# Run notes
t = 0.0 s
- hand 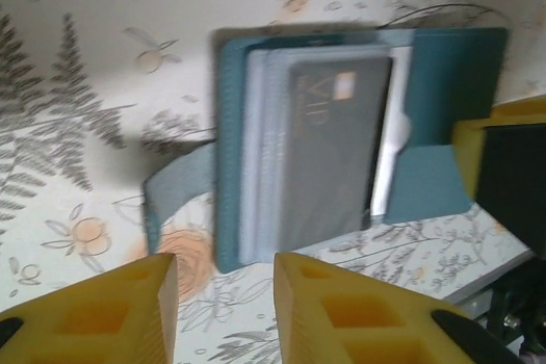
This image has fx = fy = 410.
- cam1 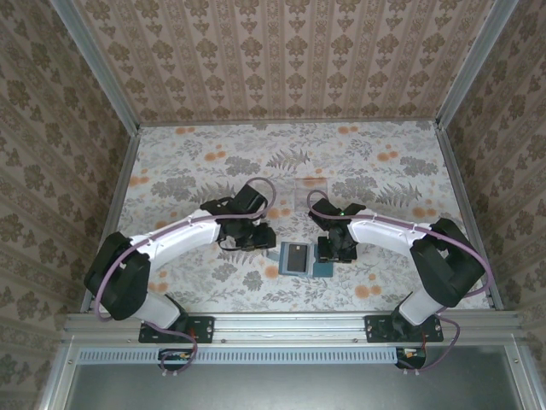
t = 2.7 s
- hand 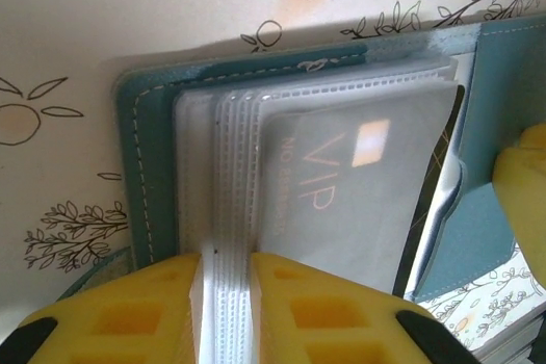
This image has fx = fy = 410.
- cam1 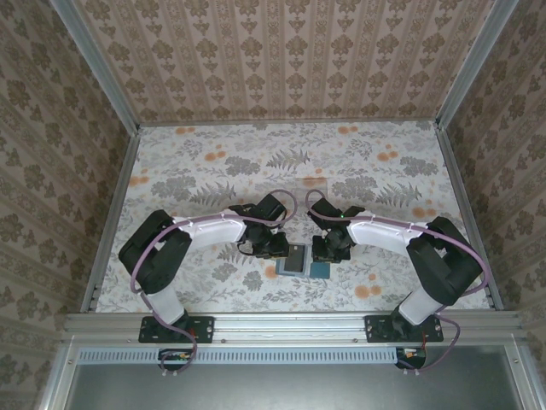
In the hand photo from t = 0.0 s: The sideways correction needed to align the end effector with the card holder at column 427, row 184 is 10.4 centimetres to the right.
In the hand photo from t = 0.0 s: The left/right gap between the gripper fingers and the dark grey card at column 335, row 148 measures 4.8 centimetres to the right.
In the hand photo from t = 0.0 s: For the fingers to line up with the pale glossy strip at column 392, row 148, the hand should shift 8.0 centimetres to the right.
